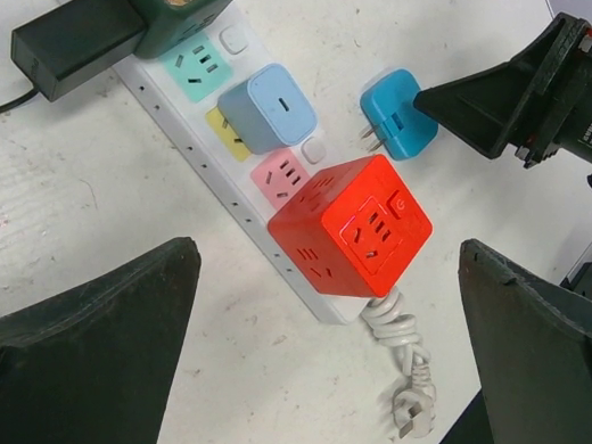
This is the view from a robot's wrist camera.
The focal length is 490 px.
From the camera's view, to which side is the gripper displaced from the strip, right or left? Right.
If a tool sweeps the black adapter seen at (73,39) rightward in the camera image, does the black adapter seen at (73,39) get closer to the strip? Yes.
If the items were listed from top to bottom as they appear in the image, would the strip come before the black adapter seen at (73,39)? No.
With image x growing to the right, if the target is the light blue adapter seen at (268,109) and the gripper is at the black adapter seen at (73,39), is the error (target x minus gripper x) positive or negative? Positive.
